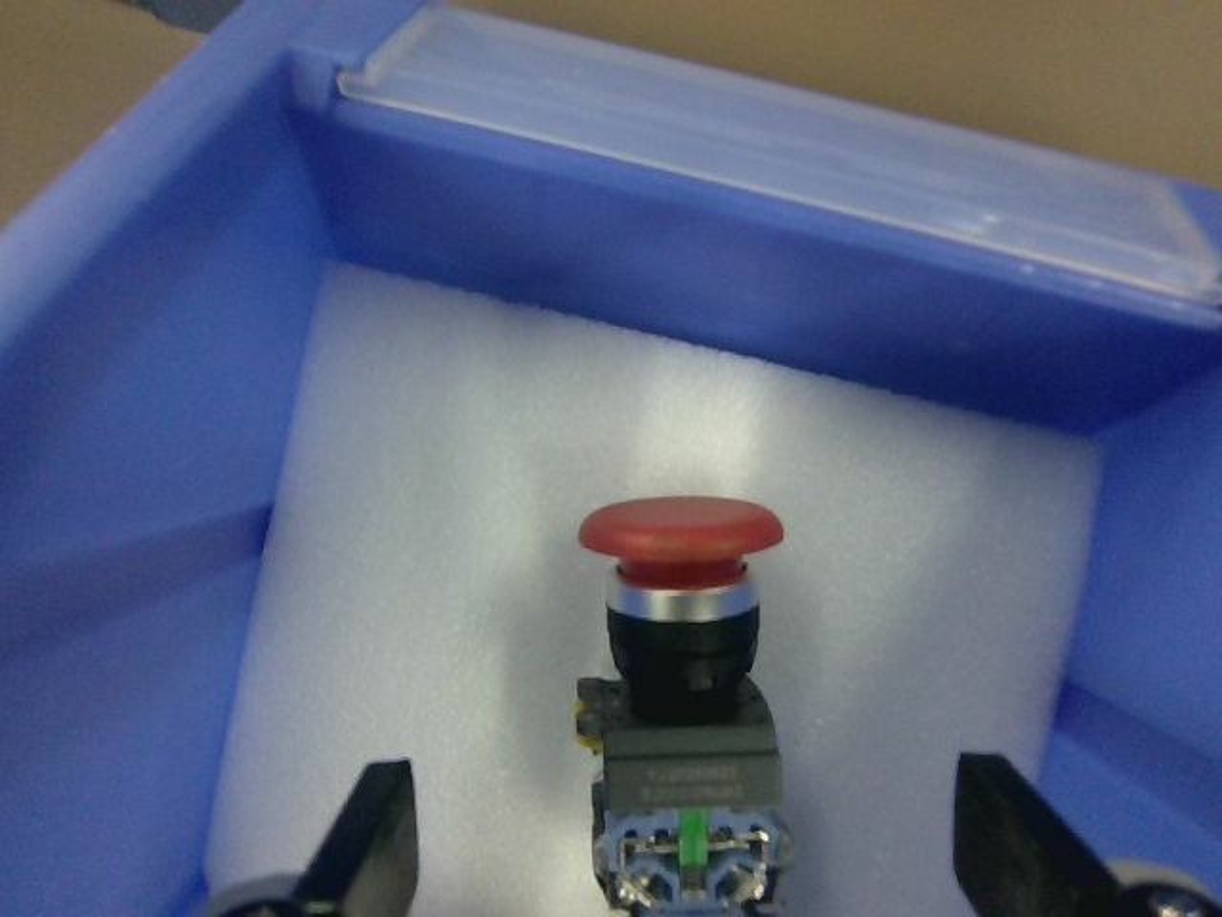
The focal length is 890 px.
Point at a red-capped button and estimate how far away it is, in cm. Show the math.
Pixel: (676, 545)
Opposite edges: (581, 542), (776, 542)
Apparent size = 776 - 581 = 195 px
Actual size: about 4.6 cm
Depth = focal length * actual size / apparent size = 890 * 4.6 / 195 = 21.0 cm
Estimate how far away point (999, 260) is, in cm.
18.7
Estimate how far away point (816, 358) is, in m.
0.224
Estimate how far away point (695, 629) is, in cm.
19.6
